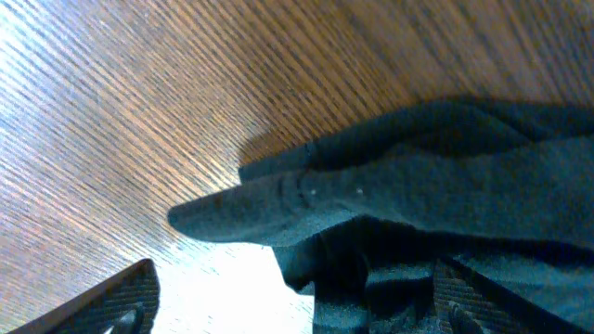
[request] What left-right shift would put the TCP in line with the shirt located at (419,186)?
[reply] right: 0.032 m
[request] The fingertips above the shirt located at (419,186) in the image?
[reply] no
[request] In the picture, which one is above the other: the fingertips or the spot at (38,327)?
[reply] the fingertips
